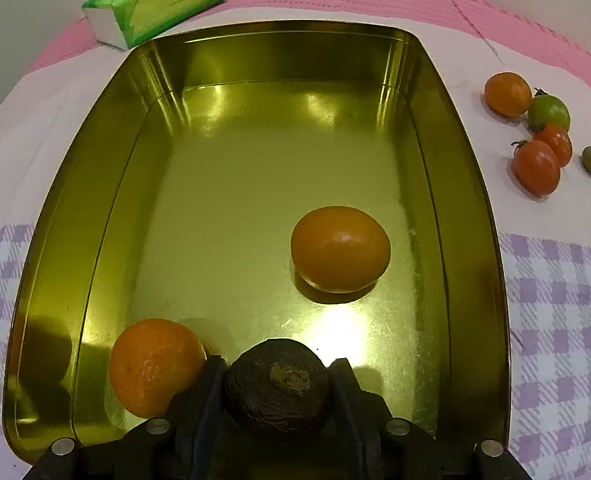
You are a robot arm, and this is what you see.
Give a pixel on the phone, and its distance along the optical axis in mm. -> I don't see a phone.
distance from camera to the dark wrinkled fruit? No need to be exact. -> Depth: 96 mm.
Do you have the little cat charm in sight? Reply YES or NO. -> NO
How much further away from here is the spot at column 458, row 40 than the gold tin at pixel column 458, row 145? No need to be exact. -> It's 124 mm farther away.
